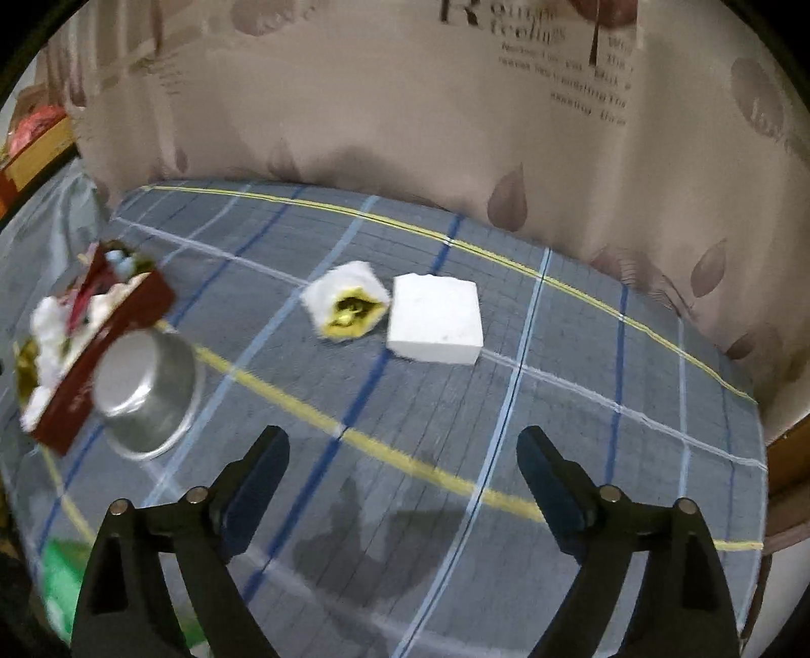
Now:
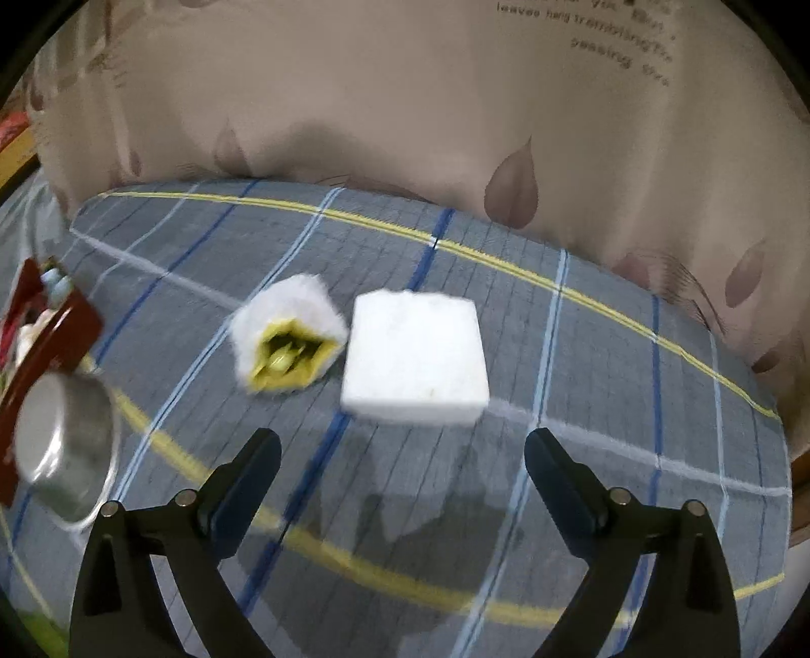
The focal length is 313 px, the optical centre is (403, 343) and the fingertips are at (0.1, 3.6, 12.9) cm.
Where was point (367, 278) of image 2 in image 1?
[399, 266]
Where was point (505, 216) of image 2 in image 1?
[504, 222]
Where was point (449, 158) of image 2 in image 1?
[460, 176]
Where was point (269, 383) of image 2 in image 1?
[334, 333]
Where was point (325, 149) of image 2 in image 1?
[362, 164]
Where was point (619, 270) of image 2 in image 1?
[595, 264]
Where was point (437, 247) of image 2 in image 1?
[450, 245]
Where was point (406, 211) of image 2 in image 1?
[428, 216]
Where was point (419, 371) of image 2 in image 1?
[438, 325]
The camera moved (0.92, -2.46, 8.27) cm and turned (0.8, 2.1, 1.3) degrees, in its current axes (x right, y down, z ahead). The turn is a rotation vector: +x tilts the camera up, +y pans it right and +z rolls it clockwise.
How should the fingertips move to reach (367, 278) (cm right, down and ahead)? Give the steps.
In image 1: (399, 266)
Lens distortion: small
With the camera's turn undone = (399, 266) rotated by (-0.8, -2.1, -1.3) degrees = (386, 271)
Shift in x = 386 - 367 = 19 px
Pixels from centre = 386 - 403 = -17 px
Depth = (focal length * move right - pixels from centre * move ahead) / shift = (313 * 0.92 - (-17) * 8.27) / 19 = (287.96 - (-140.59)) / 19 = 428.55 / 19 = 22.6 cm
Right of the camera = (x - centre x) * depth / focal length = (367 - 403) * 22.6 / 313 = -2.6 cm
Down from the camera = (y - centre y) * depth / focal length = (278 - 343) * 22.6 / 313 = -4.7 cm
Offset = (right, down, depth) - fingertips = (-2.6, -4.7, 22.6) - (0.1, 3.6, 12.9) = (-2.7, -8.3, 9.7) cm
Would the fingertips close on that exact spot? no
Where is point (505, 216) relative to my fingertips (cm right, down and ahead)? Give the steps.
In image 1: (504, 222)
Lens distortion: significant, but it mostly cancels in the depth
With the camera's turn undone = (504, 222) rotated by (-0.8, -2.1, -1.3) degrees = (488, 226)
Shift in x = 488 - 505 = -17 px
Pixels from centre = 488 - 403 = 85 px
Depth = (focal length * move right - pixels from centre * move ahead) / shift = (313 * 0.92 - 85 * 8.27) / (-17) = (287.96 - 702.95) / (-17) = -414.99 / (-17) = 24.4 cm
Right of the camera ≈ 8.7 cm
Down from the camera ≈ -10.9 cm
Offset = (right, down, depth) - fingertips = (8.7, -10.9, 24.4) - (0.1, 3.6, 12.9) = (8.6, -14.5, 11.5) cm
Would the fingertips close on that exact spot? no
